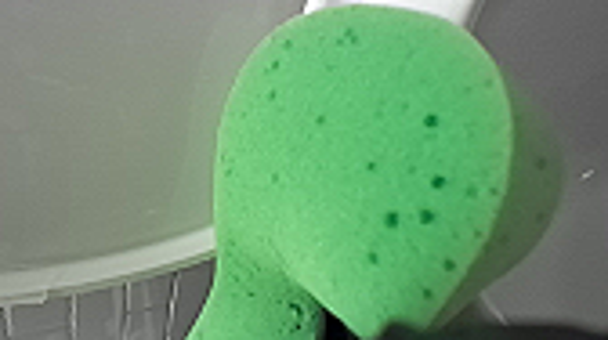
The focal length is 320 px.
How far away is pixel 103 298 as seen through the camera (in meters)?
0.505

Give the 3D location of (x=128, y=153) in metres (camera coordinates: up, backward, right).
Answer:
(0.011, -0.173, -0.092)

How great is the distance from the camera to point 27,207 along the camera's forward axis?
16.8 centimetres

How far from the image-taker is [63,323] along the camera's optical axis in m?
0.495

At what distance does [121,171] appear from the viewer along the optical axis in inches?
6.90

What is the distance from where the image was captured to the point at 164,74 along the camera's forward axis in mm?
164

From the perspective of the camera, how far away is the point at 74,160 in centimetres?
16.7

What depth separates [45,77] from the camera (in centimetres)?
14.9

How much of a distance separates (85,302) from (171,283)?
129 mm

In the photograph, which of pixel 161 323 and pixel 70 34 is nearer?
pixel 70 34

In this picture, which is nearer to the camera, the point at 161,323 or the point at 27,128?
the point at 27,128

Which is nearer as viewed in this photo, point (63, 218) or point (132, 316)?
point (63, 218)

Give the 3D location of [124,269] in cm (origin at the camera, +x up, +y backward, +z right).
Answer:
(-5.7, -18.5, -10.0)

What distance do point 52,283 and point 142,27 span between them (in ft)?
0.486

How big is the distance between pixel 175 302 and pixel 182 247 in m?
0.457

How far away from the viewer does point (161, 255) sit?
190 millimetres

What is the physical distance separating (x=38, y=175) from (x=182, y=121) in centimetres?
7.9
